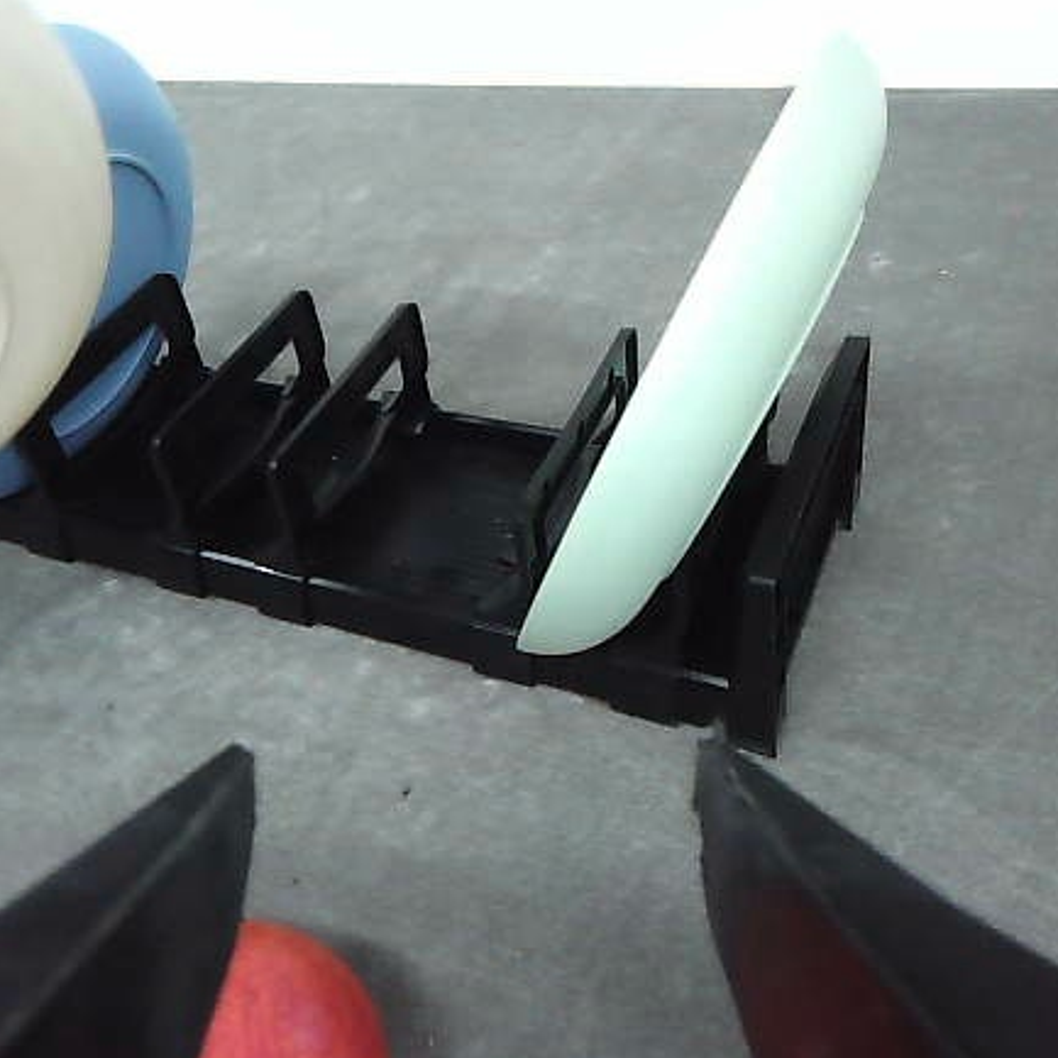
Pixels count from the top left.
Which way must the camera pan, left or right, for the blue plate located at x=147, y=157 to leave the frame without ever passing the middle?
Right
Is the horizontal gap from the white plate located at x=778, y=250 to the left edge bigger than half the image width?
Yes
